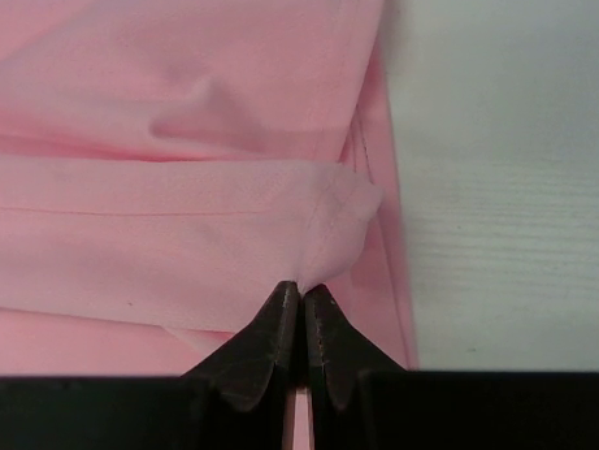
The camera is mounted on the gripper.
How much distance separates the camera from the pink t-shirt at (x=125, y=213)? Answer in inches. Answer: About 8 inches from the camera.
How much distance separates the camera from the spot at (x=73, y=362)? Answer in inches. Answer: About 8 inches from the camera.
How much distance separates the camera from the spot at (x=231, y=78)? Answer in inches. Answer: About 8 inches from the camera.
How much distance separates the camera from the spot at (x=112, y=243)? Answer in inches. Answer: About 8 inches from the camera.
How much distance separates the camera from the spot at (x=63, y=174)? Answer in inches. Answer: About 8 inches from the camera.
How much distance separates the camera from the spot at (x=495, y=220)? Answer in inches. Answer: About 7 inches from the camera.
